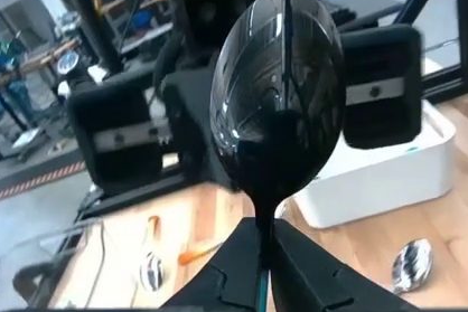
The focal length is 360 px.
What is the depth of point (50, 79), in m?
4.471
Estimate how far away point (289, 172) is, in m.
0.097
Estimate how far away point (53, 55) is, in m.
4.203
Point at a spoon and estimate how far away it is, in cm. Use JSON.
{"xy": [411, 265], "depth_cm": 35.2}
